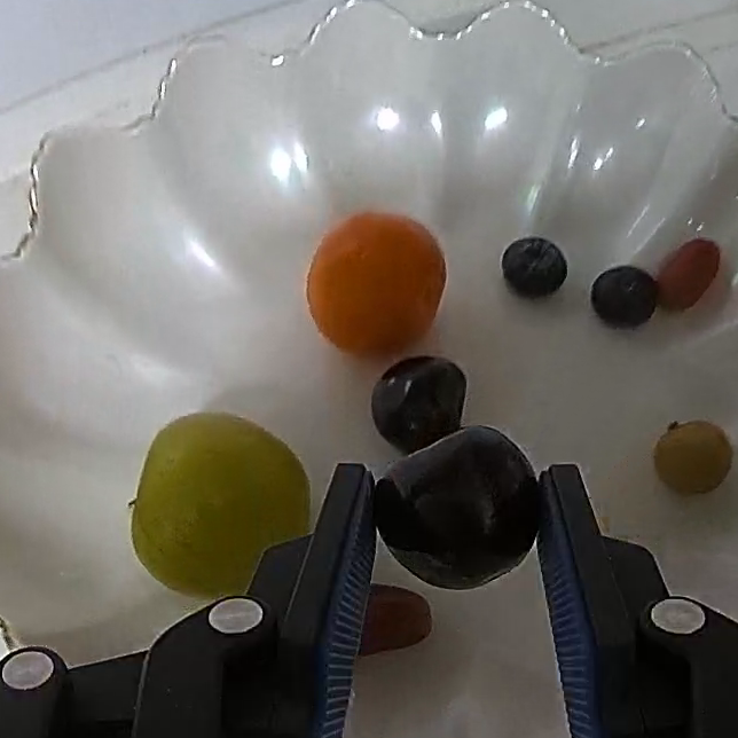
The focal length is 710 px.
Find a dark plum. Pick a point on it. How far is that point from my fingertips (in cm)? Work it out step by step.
Where the fingertips would meet: pixel (453, 487), depth ≈ 13.1 cm
Dark plum: pixel (460, 507), depth ≈ 11.2 cm
Ahead = object depth − fingertip depth = 11.2 − 13.1 = -1.9 cm
Right of the fingertips ≈ 0.1 cm
Down from the fingertips ≈ -0.2 cm
Straight-line distance = √(ahead² + right² + down²) = √((-1.9)² + 0.1² + (-0.2)²) = 1.9 cm
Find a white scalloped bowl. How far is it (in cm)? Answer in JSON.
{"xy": [148, 299], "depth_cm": 21.6}
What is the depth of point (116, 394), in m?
0.20
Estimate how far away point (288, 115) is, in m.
0.24
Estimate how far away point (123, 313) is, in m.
0.21
